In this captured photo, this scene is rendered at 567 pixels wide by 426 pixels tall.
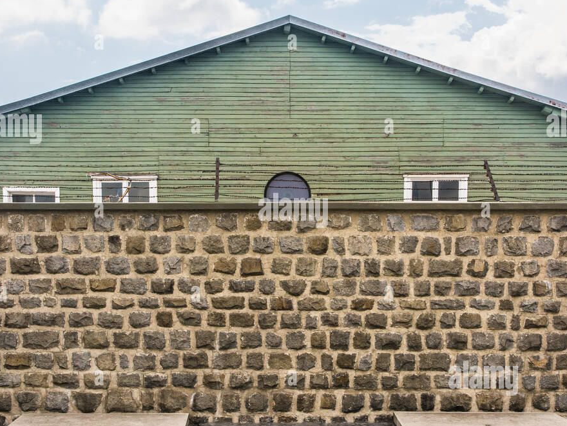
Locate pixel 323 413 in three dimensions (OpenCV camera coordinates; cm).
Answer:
(41, 207, 566)

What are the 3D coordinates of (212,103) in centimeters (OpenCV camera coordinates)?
(-144, -220, 1140)

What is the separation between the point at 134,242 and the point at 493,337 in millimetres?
3858

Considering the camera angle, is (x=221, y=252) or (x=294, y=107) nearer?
(x=221, y=252)

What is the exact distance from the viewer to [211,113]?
37.2 ft

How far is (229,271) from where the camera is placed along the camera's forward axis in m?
5.72

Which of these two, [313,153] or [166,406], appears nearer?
[166,406]

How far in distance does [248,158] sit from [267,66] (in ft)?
6.50

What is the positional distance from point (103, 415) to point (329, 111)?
7579 millimetres

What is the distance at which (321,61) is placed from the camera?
1157 cm

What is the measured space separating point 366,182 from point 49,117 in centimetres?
647

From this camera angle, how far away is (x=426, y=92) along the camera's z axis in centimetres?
1145

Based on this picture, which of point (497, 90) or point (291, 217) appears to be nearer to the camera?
point (291, 217)

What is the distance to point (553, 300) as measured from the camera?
574cm

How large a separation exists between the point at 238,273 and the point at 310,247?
80 cm

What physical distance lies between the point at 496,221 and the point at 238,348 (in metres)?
2.99

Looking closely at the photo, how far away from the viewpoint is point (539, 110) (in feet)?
36.9

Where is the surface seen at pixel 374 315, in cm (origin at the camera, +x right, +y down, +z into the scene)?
(95, 106, 572)

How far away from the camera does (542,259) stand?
227 inches

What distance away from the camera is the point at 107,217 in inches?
226

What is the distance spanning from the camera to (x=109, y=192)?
11.2 meters
